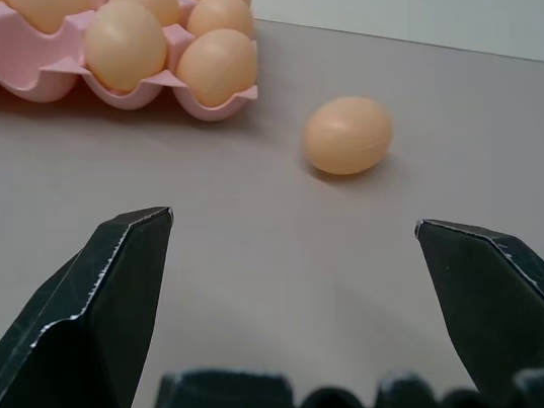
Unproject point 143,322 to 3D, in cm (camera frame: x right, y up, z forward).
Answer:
(-2.5, -2.3, 7.7)

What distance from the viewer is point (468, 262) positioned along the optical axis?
0.08 m

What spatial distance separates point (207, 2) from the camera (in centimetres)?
24.0

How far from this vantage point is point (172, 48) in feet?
0.70

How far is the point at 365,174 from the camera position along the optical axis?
0.712 ft

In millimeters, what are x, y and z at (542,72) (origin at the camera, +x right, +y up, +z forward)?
(232, 113, 342)

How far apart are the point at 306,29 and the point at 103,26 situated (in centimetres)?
18.5

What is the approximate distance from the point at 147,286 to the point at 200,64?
0.15m

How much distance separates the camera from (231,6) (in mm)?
239

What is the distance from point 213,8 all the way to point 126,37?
0.07 meters

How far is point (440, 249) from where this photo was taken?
0.299 feet

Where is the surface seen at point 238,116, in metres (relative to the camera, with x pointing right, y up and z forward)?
(-0.020, 0.052, 0.239)

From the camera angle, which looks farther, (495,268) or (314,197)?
(314,197)

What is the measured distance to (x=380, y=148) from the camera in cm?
20.1

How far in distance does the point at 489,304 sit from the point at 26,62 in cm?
23.7

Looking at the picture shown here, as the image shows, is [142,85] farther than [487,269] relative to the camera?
Yes

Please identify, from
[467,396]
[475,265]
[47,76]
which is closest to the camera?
[467,396]

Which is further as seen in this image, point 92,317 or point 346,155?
point 346,155

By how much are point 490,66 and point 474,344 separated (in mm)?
329

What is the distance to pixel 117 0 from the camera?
230 mm

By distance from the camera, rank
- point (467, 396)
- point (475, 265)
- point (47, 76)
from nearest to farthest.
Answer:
point (467, 396) → point (475, 265) → point (47, 76)

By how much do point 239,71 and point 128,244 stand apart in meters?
0.16

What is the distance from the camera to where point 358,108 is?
20.1 centimetres
